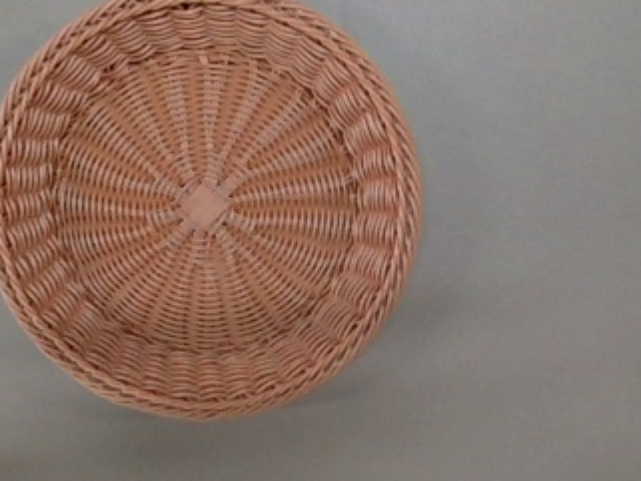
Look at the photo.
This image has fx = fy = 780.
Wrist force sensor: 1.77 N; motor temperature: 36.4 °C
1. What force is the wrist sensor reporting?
The wrist force sensor reads 1.77 N.
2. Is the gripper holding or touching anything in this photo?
No gripper is visible in the photo, and nothing is seen being held.
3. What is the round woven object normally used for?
Holding or serving items such as bread or fruit
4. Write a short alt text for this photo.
Empty round wicker basket on a plain gray surface
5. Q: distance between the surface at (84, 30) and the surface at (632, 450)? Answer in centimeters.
51.1
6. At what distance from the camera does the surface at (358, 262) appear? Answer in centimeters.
55.5
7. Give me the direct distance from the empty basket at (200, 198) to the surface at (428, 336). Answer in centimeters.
20.1
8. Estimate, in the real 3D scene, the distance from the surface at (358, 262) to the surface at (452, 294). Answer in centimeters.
8.4
